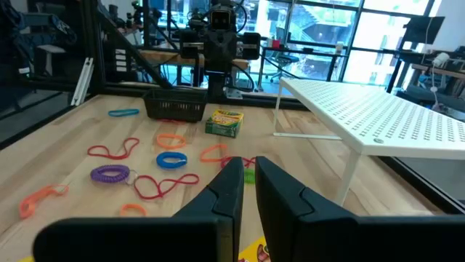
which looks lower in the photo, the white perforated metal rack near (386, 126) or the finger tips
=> The finger tips.
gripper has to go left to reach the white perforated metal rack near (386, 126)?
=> Nope.
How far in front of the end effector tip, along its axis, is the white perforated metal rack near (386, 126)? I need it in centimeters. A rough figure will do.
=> 18 centimeters.
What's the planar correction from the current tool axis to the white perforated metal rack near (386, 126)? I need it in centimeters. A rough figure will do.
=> Right: 18 centimeters; down: 4 centimeters.
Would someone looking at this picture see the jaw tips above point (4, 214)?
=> Yep.
